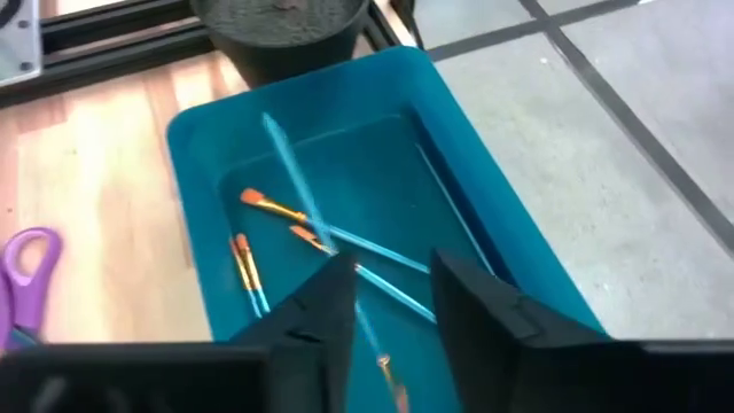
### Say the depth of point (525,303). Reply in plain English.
Roughly 7.1 centimetres.

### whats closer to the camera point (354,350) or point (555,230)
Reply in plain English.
Point (354,350), I think.

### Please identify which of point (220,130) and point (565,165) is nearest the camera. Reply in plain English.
Point (220,130), I think.

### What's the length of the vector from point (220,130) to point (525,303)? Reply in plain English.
Just about 24.4 centimetres.

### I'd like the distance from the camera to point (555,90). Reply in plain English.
144.3 centimetres or so.

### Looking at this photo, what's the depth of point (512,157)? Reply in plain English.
Roughly 130.6 centimetres.

